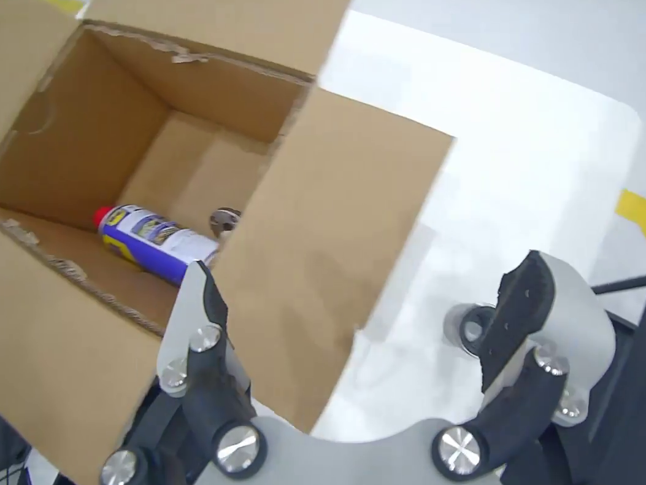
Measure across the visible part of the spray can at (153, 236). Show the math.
Real size ≈ 6.0 cm
Edges: (140, 266), (163, 217)
Size in the image = √((163 - 140)² + (266 - 217)²) = 54 px
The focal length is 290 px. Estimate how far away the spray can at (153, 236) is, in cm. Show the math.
Depth = focal length · real size / size in the image = 290 · 6.0 / 54 = 32.2 cm
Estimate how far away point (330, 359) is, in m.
0.19
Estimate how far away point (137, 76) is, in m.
0.36
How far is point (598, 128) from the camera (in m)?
0.36
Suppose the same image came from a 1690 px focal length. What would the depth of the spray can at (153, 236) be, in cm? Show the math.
Depth = focal length · real size / size in the image = 1690 · 6.0 / 54 = 187.8 cm
